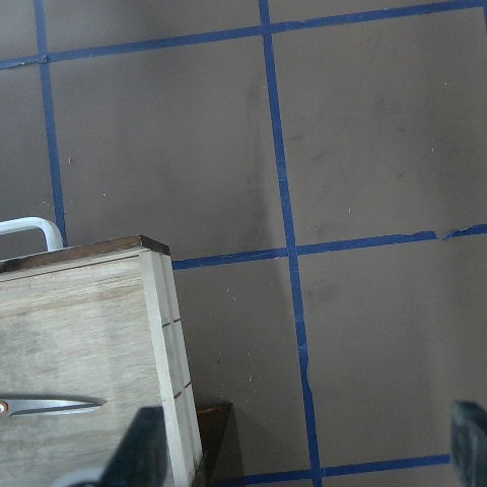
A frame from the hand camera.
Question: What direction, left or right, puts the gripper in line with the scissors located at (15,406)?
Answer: left

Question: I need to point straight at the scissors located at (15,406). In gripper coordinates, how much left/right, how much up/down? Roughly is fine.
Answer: left by 210 millimetres, down by 88 millimetres

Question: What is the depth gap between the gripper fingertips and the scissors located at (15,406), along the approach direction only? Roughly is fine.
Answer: 193 millimetres

